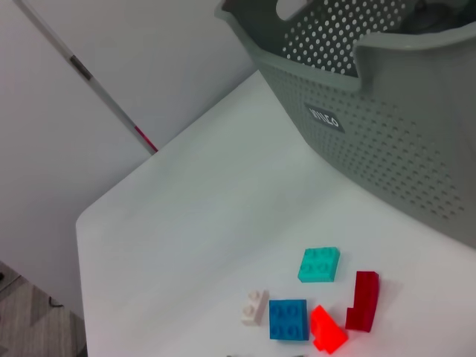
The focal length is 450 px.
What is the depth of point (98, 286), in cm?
60.1
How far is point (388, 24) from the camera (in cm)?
55.0
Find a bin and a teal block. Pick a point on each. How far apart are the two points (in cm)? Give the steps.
Bin: at (371, 127), depth ≈ 30.9 cm
Teal block: at (319, 264), depth ≈ 39.3 cm
Offset in the image plane ≈ 11.1 cm
Depth offset = 39.3 - 30.9 = 8.4 cm
Total distance = √(offset in the image plane² + depth offset²) = √(11.1² + 8.4²) = 13.9 cm
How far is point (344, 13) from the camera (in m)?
0.537
